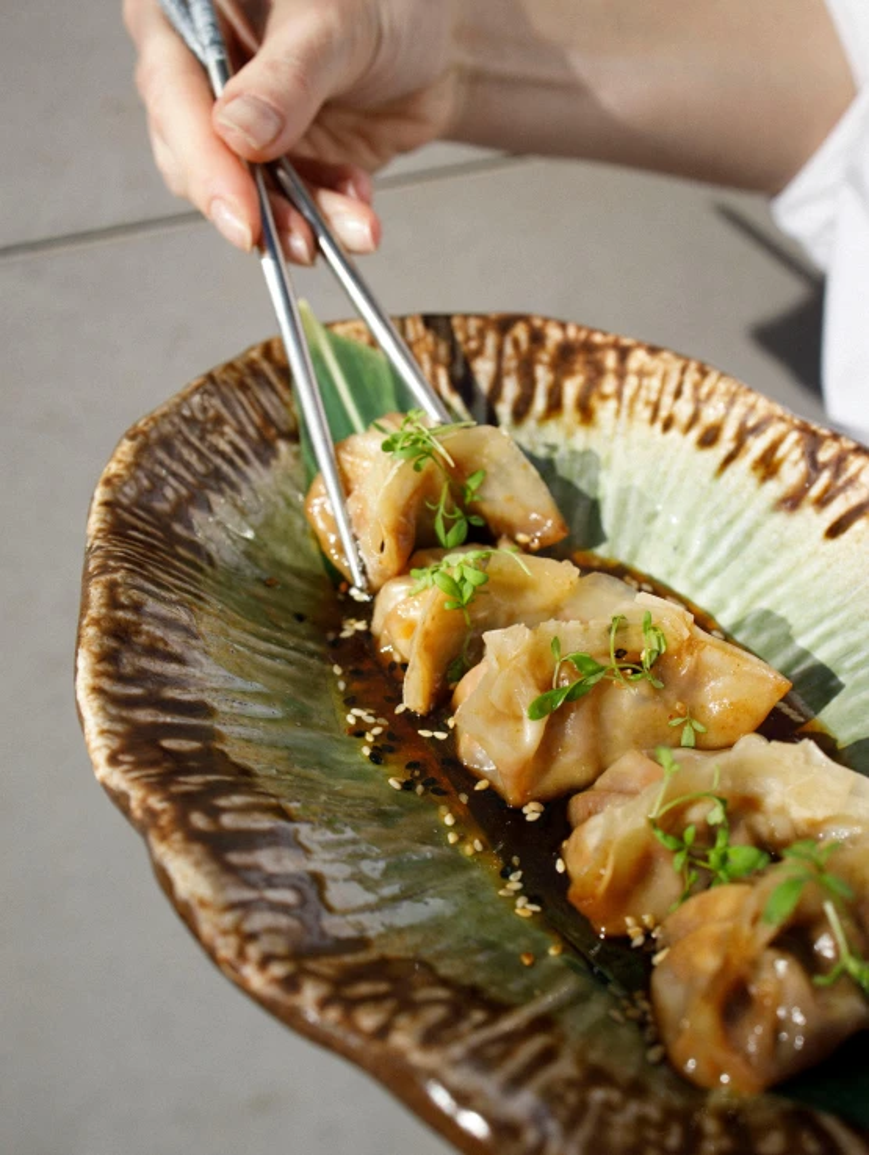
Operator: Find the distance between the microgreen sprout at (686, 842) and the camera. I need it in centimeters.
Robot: About 35.7 centimeters.
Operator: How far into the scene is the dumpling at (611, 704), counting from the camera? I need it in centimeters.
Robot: Estimated at 39.7 centimeters.
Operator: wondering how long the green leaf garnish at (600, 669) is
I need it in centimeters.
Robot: I'd say 3.8 centimeters.
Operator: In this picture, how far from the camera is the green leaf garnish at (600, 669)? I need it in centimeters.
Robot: I'd say 39.5 centimeters.
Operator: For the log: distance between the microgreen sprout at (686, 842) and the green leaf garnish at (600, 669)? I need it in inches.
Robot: My estimate is 2.2 inches.
